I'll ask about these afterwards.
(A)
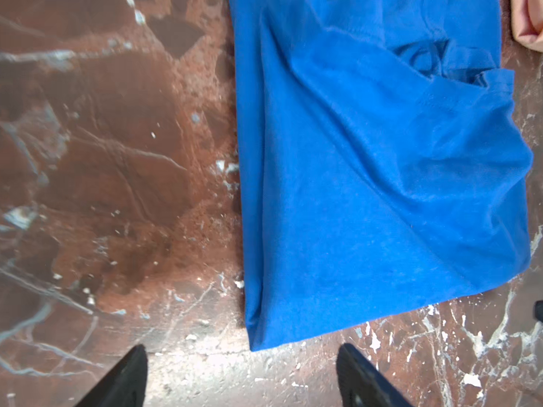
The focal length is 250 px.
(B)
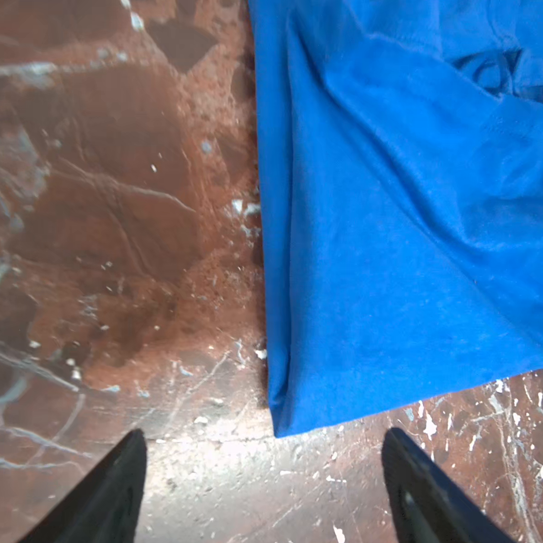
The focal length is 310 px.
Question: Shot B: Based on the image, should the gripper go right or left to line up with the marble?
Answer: Left

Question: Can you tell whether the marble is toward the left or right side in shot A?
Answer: Left

